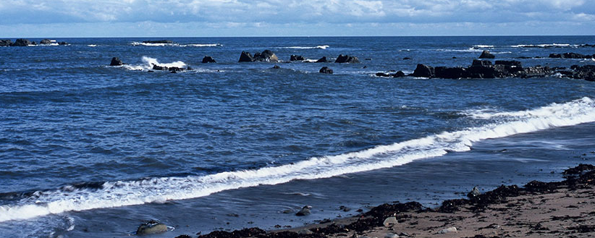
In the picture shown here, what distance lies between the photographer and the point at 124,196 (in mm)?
13047

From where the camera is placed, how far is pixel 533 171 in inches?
623

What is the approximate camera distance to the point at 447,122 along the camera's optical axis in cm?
2453

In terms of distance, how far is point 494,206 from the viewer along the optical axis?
12.2 metres

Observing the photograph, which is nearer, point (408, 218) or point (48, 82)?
point (408, 218)

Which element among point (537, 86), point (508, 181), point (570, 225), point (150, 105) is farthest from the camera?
point (537, 86)

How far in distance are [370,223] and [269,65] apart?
189 feet

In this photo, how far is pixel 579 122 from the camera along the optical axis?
83.1 feet

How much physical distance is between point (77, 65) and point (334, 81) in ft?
93.5

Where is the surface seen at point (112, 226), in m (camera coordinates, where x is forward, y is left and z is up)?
(11.08, 3.22, -1.88)

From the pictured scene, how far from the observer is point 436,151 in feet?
61.5

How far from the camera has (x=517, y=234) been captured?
32.5 feet

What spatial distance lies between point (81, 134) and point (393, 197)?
11096 mm

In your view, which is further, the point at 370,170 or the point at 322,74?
the point at 322,74

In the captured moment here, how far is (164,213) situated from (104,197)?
1.64m

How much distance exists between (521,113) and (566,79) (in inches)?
841

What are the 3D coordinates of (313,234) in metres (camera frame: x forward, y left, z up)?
(10.55, -0.25, -1.88)

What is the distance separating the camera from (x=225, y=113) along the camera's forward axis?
26434 mm

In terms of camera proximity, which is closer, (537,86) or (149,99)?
(149,99)

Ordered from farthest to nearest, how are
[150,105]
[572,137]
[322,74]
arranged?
1. [322,74]
2. [150,105]
3. [572,137]

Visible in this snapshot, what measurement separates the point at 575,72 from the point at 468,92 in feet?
52.2

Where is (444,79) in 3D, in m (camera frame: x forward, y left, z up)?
(48.24, -10.59, 2.88)

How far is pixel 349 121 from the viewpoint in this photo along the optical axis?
2438 cm
